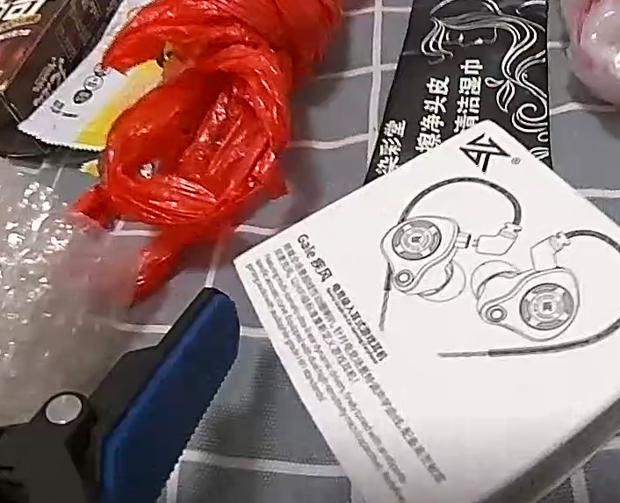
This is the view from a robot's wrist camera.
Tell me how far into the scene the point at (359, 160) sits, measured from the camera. 7.1 in
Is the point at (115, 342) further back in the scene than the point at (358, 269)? yes
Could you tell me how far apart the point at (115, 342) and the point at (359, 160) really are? 4.0 in
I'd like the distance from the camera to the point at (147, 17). 6.6 in
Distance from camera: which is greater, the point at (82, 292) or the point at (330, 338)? the point at (82, 292)
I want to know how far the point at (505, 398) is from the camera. 3.3 in
